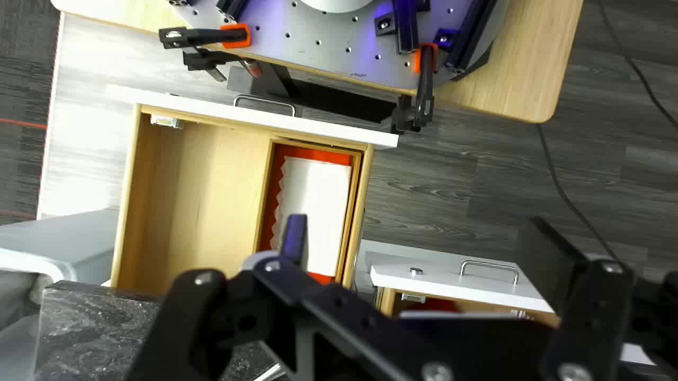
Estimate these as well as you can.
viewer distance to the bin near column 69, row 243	34 inches
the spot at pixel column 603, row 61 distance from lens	58 inches
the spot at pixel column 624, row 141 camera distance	59 inches
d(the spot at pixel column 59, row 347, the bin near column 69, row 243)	16 inches
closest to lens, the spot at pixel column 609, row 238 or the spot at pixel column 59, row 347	the spot at pixel column 59, row 347
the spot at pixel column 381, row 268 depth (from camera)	26 inches
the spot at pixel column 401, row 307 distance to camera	26 inches
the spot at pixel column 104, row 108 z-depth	53 inches
